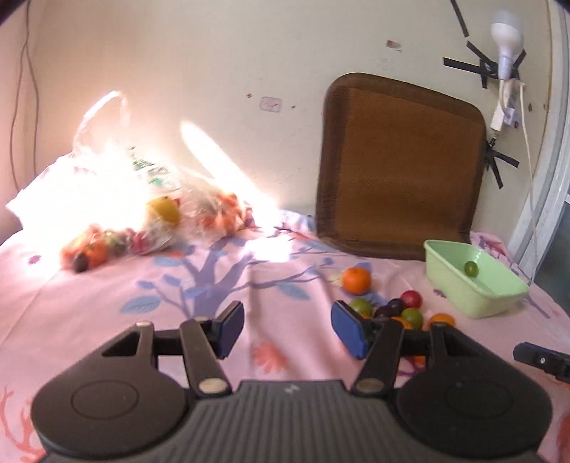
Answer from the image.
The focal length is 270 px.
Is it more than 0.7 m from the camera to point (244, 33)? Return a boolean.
False

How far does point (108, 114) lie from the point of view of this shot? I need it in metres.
0.242

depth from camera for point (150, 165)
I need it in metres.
0.346

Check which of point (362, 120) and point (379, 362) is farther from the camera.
point (362, 120)

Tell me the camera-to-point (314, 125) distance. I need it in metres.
0.426

